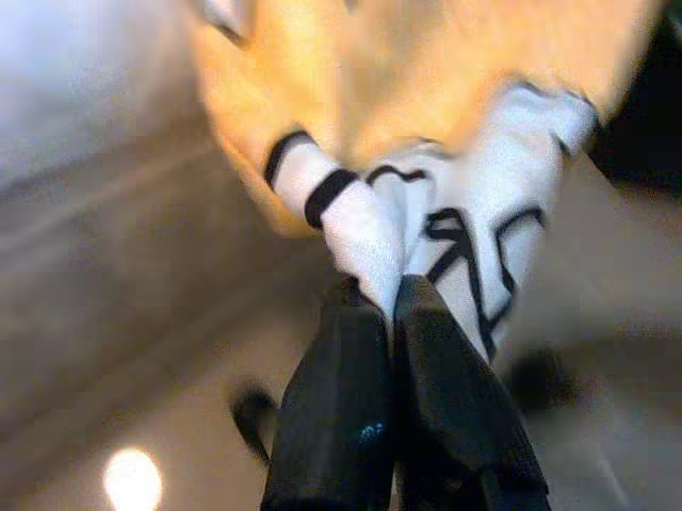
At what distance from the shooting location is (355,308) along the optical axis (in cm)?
7.4

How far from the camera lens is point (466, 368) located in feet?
0.208

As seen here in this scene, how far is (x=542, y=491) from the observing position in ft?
0.185

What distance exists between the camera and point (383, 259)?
0.085 m

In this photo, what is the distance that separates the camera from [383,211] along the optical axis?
3.73 inches

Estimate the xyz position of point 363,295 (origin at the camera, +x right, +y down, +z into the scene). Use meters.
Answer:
(0.004, 0.007, 0.079)

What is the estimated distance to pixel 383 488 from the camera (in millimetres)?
62

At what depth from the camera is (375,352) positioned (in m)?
0.067

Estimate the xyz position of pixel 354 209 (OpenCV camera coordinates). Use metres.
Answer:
(0.002, -0.010, 0.092)

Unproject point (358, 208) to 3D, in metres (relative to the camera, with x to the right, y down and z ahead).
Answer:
(0.003, -0.010, 0.092)

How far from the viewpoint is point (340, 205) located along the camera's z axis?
92mm

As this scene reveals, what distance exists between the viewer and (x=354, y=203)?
0.093 meters
